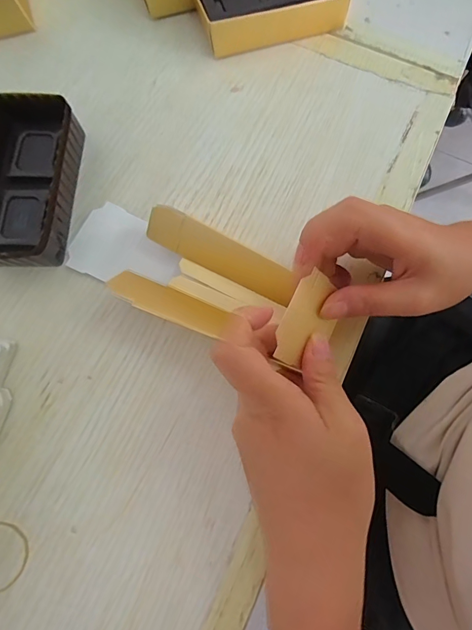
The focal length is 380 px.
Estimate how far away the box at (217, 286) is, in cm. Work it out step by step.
Edges: (81, 226), (332, 336)
Real size ≈ 17.4 cm
Size in the image = √((332 − 81)² + (336 − 226)²) = 274 px
Distance = focal length × real size ÷ size in the image = 380 × 17.4 ÷ 274 = 24.1 cm
